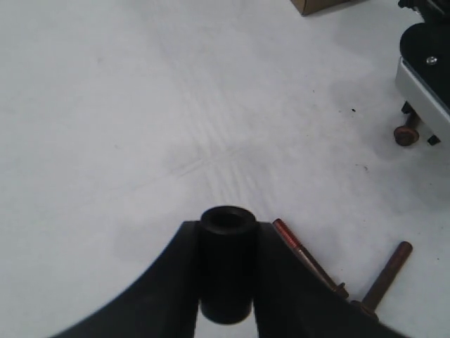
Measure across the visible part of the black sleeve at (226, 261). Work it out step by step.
True span ≈ 3.8 cm
Opposite edges: (221, 324), (231, 205)
Span in the image = √((231 − 221)² + (324 − 205)²) = 119 px
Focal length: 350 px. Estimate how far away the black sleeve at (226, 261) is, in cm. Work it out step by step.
Depth = focal length × true span / span in the image = 350 × 3.8 / 119 = 11.2 cm
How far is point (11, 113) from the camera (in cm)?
33.8
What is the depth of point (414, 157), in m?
0.312
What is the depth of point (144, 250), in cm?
27.6
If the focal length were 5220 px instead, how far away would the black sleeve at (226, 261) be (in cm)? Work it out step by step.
Depth = focal length × true span / span in the image = 5220 × 3.8 / 119 = 166.7 cm
